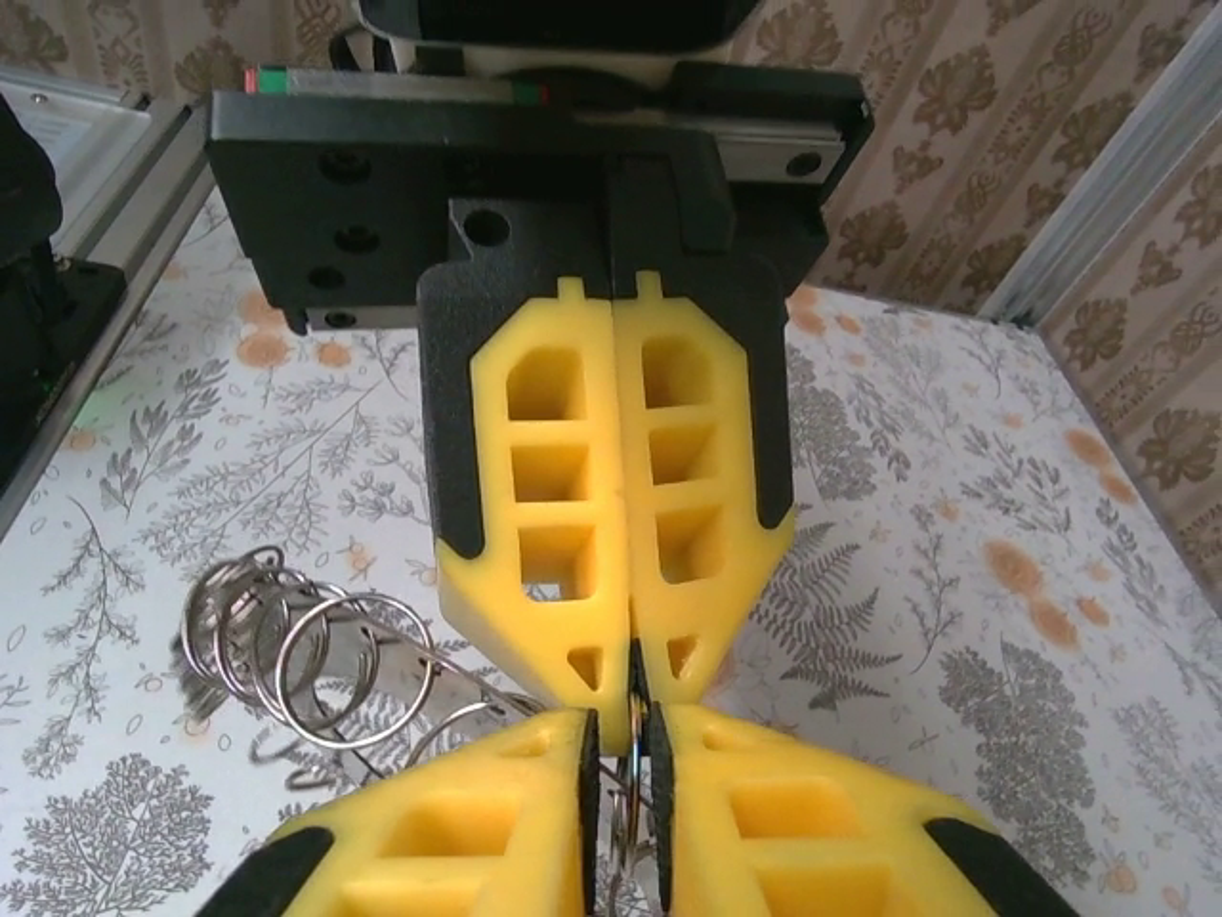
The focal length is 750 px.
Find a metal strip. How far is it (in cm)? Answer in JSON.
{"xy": [1177, 113], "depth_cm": 60.5}
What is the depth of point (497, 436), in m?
0.099
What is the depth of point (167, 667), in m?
0.307
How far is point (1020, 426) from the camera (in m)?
0.585
